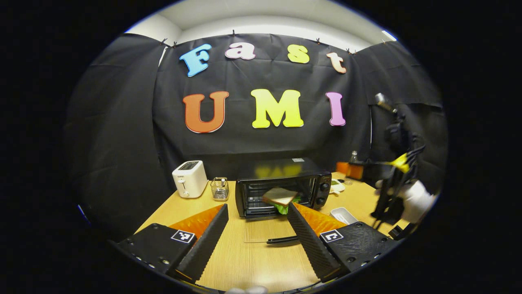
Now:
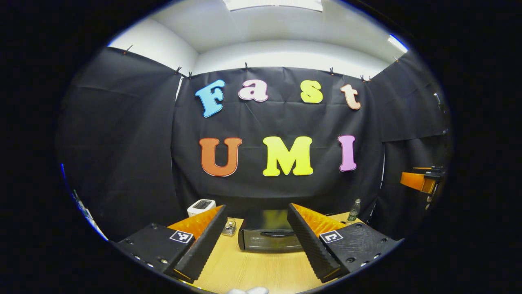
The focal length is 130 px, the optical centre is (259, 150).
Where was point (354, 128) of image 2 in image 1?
[341, 88]
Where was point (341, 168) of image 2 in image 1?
[331, 122]
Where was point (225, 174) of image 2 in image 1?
[211, 129]
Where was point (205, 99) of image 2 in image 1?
[189, 61]
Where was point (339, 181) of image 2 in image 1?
[330, 136]
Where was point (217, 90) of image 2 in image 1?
[202, 52]
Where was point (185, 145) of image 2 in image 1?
[168, 106]
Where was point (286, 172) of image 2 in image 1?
[276, 123]
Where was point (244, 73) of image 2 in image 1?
[231, 38]
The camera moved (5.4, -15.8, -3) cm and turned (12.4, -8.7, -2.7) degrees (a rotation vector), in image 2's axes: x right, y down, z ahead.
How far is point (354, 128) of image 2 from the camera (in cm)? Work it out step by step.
In image 1: (341, 88)
Lens distortion: too large to triangulate
Depth: about 75.8 cm
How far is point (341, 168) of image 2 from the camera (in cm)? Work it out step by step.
In image 1: (331, 122)
Lens distortion: too large to triangulate
Depth: about 75.6 cm
